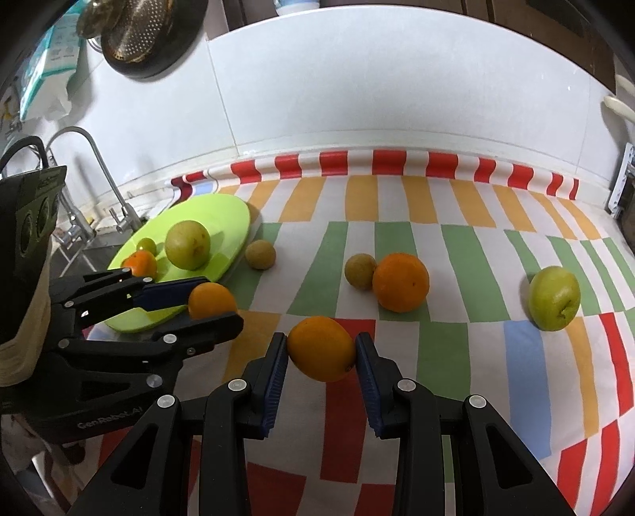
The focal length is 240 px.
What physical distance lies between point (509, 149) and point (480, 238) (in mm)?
193

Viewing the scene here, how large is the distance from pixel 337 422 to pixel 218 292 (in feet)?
0.354

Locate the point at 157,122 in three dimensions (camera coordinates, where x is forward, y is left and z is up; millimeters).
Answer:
(297, 288, 266)

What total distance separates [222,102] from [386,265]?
13.16 inches

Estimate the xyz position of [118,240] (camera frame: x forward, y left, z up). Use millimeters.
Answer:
(375, 418, 68)

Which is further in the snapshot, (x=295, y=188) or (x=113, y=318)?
(x=295, y=188)

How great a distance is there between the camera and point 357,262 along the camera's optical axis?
0.180 meters

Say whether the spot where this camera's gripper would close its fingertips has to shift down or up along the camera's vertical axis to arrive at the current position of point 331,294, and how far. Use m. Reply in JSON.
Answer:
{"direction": "up", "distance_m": 0.020}

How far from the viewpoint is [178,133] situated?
1.037 feet

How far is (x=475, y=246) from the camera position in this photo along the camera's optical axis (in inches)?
7.98

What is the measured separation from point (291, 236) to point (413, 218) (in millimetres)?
129

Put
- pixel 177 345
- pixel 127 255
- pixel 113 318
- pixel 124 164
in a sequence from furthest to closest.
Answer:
pixel 124 164 → pixel 127 255 → pixel 113 318 → pixel 177 345

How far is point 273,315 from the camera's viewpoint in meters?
0.185

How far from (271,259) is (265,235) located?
0.055m

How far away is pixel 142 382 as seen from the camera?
70 mm

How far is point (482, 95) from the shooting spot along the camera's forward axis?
8.11 inches

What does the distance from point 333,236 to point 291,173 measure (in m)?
0.157

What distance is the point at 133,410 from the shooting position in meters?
0.062

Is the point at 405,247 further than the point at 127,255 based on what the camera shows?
No

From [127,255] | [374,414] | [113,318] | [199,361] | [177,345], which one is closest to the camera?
[374,414]

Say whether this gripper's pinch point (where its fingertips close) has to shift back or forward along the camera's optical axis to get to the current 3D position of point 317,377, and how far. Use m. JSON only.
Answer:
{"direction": "back", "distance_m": 0.021}

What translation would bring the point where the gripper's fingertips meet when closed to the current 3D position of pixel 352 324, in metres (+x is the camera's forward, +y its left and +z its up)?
(0.041, -0.021, 0.000)

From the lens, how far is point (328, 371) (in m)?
0.104

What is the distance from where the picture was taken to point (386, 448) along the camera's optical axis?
0.109m

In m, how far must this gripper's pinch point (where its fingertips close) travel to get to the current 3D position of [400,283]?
0.062

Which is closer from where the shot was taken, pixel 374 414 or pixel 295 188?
pixel 374 414

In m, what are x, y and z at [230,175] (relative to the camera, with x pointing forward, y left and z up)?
(0.346, 0.142, 0.155)
